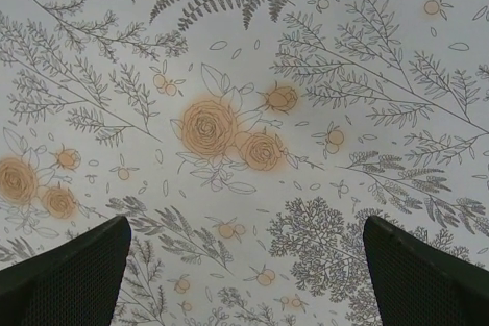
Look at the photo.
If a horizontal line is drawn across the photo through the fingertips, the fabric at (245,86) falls above it.
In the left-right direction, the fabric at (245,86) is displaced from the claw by 0.2 cm left.
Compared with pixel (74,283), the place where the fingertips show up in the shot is higher.
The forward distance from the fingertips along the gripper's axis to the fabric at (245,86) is 14.3 cm.
